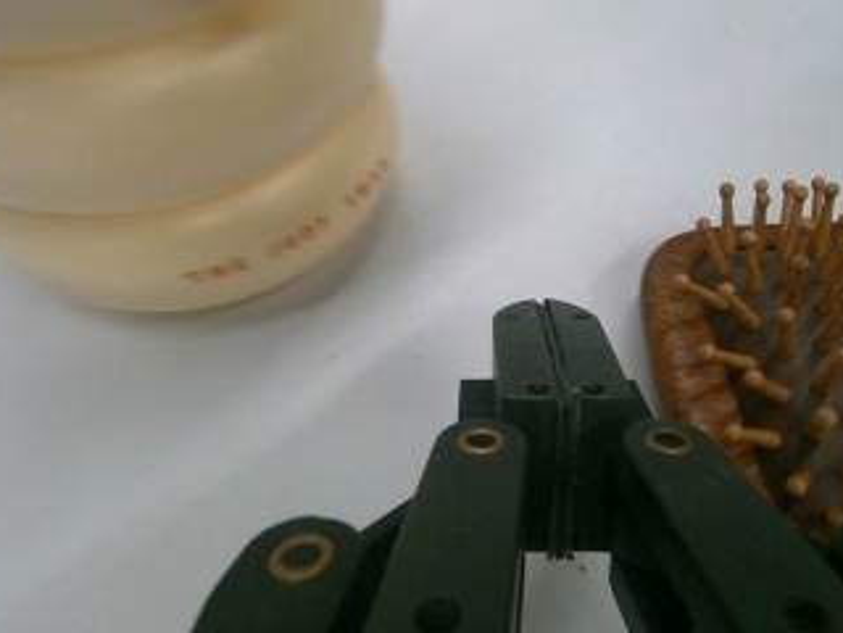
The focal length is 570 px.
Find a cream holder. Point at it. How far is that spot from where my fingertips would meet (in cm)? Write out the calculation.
Where the fingertips would meet: pixel (532, 354), depth ≈ 11.4 cm
Cream holder: pixel (196, 257), depth ≈ 12.0 cm
Forward = object depth − fingertip depth = 12.0 − 11.4 = 0.6 cm
Right of the fingertips ≈ -7.0 cm
Down from the fingertips ≈ -2.0 cm
Total distance = √(forward² + right² + down²) = √(0.6² + (-7.0)² + (-2.0)²) = 7.3 cm
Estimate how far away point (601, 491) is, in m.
0.075
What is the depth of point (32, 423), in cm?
12.4
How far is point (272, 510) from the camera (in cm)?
11.6
